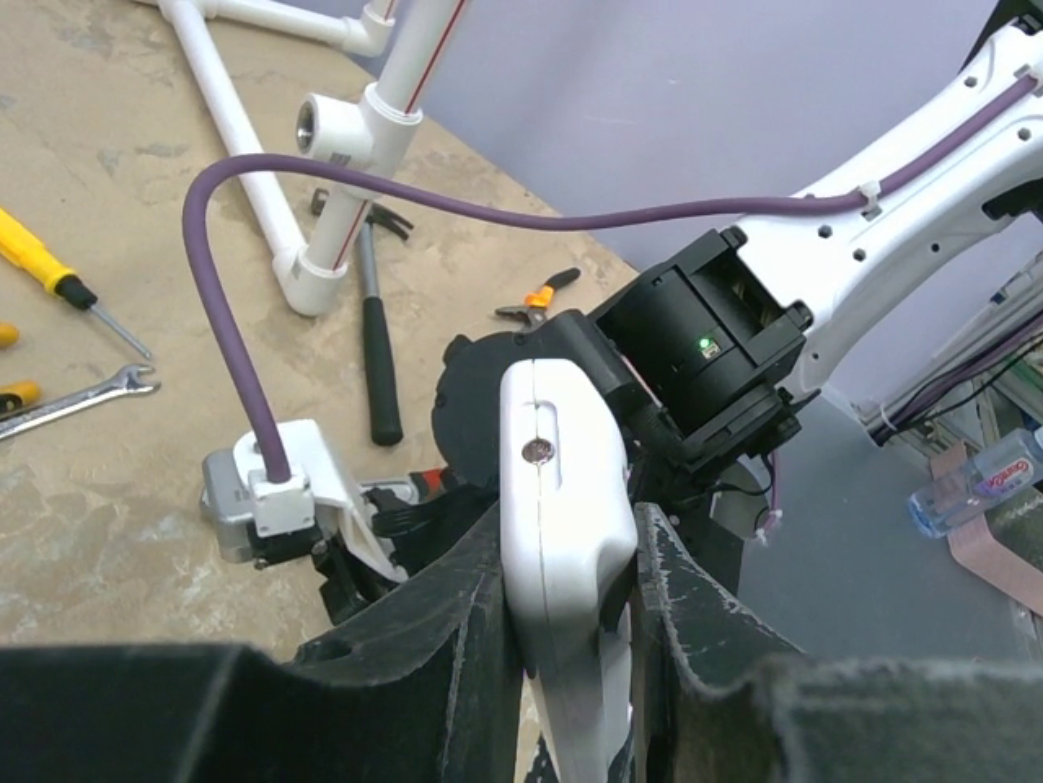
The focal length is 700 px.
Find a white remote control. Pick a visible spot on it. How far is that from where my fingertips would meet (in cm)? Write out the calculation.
Where the fingertips would meet: pixel (582, 513), depth ≈ 14.8 cm
White remote control: pixel (564, 490), depth ≈ 10.6 cm
Ahead = object depth - fingertip depth = 10.6 - 14.8 = -4.2 cm
Right of the fingertips ≈ 0.0 cm
Down from the fingertips ≈ -1.0 cm
Total distance = √(ahead² + right² + down²) = √((-4.2)² + 0.0² + (-1.0)²) = 4.3 cm
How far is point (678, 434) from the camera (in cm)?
29.9
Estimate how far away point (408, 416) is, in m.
0.51
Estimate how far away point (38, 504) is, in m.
0.34
